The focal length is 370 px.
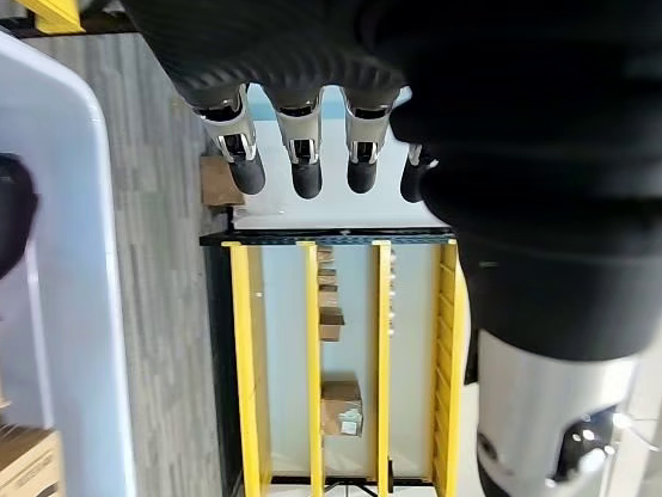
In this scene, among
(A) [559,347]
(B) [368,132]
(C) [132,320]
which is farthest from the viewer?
(C) [132,320]

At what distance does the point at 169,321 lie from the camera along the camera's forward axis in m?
1.115

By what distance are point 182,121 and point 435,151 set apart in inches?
51.68

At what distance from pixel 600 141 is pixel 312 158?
142 millimetres

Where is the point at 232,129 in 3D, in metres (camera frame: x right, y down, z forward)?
(-0.037, -0.044, 0.145)

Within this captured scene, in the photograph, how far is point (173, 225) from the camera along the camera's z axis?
3.801 ft

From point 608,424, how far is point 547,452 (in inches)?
0.44

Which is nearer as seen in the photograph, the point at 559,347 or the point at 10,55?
the point at 559,347

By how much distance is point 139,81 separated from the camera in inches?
39.51

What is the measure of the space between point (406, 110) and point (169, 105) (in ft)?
4.079

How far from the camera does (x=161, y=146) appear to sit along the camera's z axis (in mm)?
1097

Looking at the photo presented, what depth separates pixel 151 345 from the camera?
1.025 meters

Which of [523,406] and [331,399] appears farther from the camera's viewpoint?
[331,399]

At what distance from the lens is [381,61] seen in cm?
6.7

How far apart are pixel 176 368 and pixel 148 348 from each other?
184 mm

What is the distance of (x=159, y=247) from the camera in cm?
107.1

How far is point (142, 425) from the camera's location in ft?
3.204

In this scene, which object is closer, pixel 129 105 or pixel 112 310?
pixel 112 310

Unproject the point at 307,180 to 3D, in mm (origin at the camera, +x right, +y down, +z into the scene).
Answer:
(-12, -34, 196)

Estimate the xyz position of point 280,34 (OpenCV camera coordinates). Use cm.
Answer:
(-0.9, -4.0, 7.4)

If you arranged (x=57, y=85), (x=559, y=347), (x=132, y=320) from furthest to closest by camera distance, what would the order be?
(x=132, y=320) → (x=57, y=85) → (x=559, y=347)

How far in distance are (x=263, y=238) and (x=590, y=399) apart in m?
1.408

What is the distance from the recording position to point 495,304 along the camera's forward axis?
0.209 ft
